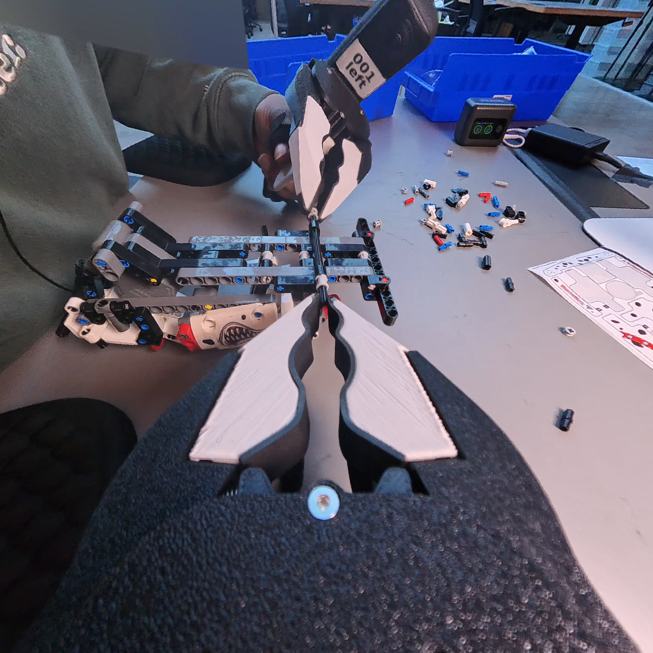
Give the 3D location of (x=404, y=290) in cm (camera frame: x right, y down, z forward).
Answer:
(7.3, -3.3, 25.7)

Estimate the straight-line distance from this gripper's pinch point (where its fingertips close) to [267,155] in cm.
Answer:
20.2

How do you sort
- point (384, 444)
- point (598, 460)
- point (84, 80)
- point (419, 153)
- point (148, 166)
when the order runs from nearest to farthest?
point (384, 444) → point (598, 460) → point (84, 80) → point (148, 166) → point (419, 153)

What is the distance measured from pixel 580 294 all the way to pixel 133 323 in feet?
1.226

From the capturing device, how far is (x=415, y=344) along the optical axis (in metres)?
0.219

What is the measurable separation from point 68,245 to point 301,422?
0.297 meters

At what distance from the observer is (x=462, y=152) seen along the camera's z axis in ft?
1.535

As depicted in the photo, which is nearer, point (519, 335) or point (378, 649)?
point (378, 649)

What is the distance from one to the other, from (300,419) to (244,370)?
1.07 inches

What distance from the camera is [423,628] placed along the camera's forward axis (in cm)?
3.8

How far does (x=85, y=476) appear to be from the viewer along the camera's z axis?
0.461 feet

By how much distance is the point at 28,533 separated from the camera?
12.5 cm

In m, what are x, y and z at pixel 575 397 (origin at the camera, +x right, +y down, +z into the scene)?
(0.177, 0.050, 0.194)

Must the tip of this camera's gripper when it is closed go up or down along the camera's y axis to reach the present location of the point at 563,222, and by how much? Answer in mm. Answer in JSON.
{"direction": "up", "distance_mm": 113}

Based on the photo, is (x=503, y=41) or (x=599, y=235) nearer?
(x=599, y=235)

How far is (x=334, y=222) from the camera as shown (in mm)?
327

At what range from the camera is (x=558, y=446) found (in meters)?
0.173

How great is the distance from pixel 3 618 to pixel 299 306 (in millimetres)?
171

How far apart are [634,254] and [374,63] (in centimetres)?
32.9

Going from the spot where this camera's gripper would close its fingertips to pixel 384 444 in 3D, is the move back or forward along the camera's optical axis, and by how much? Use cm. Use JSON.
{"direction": "back", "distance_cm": 8.6}

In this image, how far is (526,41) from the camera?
2.034ft

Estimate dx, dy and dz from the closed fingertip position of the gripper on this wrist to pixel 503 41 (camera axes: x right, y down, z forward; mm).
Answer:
(404, -635, 471)

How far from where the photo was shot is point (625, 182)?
0.412 metres

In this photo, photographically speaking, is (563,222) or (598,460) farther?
(563,222)

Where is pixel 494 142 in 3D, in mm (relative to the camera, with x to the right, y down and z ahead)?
(295, -323, 481)

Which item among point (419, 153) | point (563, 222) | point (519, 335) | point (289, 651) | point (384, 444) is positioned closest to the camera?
point (289, 651)

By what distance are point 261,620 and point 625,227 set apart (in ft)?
1.621
